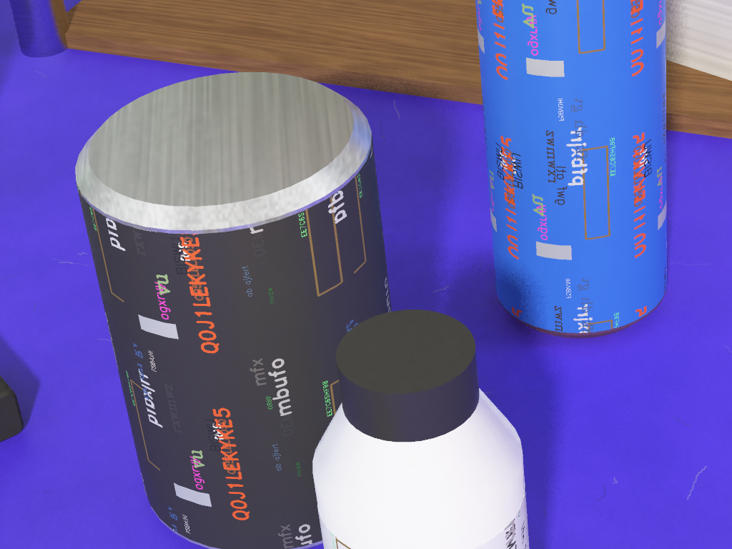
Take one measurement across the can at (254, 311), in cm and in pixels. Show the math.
Physical size ≈ 7.2 cm
Edge pixels: (109, 328), (389, 297)
Size in the image = sqrt((389 - 109)^2 + (328 - 297)^2) = 282 px
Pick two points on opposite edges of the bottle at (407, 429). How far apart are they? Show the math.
Physical size ≈ 4.2 cm
Edge pixels: (327, 429), (515, 429)
Size in the image = 515 - 327 = 188 px
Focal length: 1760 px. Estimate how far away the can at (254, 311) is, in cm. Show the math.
Depth = focal length * physical size / size in the image = 1760 * 7.2 / 282 = 44.9 cm
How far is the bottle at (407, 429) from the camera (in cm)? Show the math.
Depth = focal length * physical size / size in the image = 1760 * 4.2 / 188 = 39.3 cm
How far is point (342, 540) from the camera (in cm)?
38.6
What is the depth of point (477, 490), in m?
0.376
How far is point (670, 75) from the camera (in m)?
0.651
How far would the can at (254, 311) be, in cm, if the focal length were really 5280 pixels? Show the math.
Depth = focal length * physical size / size in the image = 5280 * 7.2 / 282 = 134.8 cm
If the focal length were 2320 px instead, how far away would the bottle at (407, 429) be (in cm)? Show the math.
Depth = focal length * physical size / size in the image = 2320 * 4.2 / 188 = 51.8 cm
